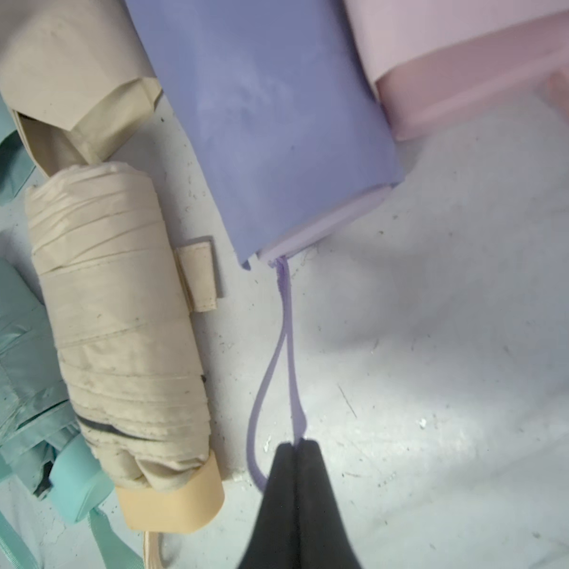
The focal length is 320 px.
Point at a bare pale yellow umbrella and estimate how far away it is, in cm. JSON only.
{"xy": [121, 344], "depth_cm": 13.0}
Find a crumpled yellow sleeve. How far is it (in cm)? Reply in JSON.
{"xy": [68, 58], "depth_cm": 13.9}
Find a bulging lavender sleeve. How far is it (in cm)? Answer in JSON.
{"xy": [264, 113], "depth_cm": 9.8}
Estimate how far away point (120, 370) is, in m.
0.131
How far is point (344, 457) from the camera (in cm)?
14.0
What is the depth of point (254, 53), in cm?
9.5
